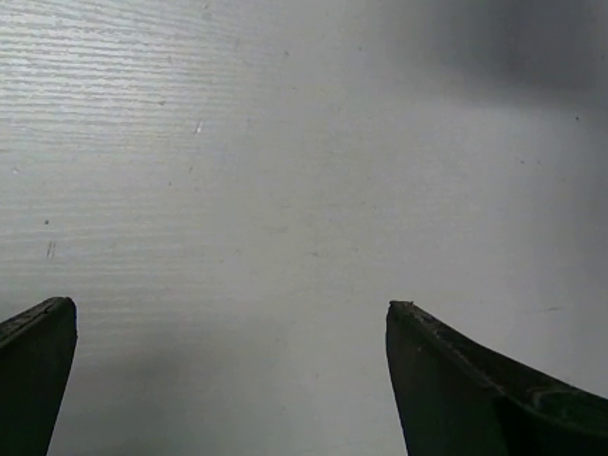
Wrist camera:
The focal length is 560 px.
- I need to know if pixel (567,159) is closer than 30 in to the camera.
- yes
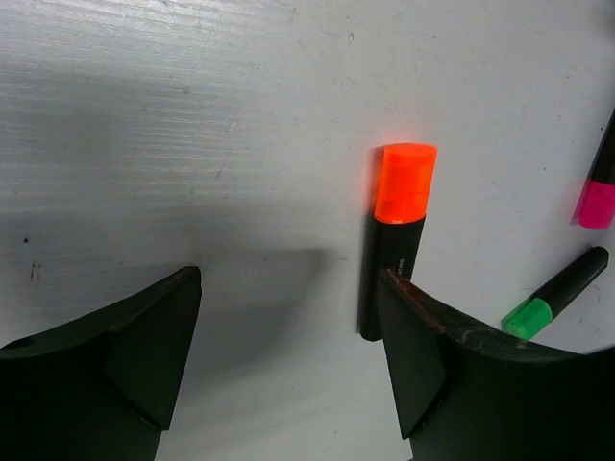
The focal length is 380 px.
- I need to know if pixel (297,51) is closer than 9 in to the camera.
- yes
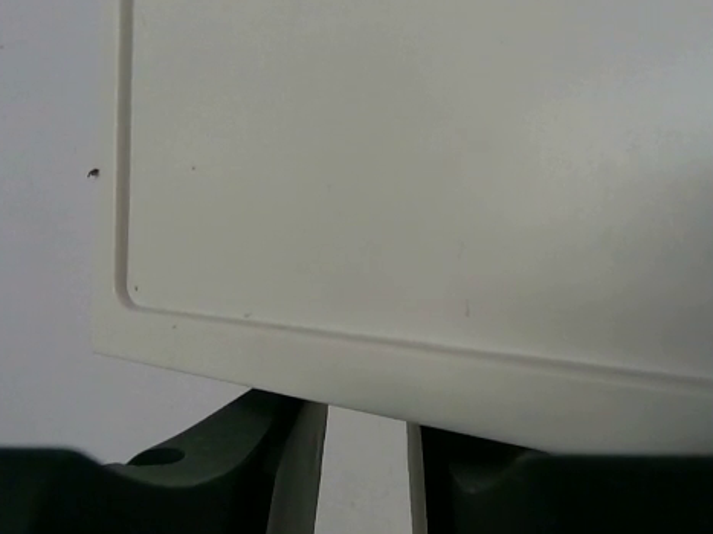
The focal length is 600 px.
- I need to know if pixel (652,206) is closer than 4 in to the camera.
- yes
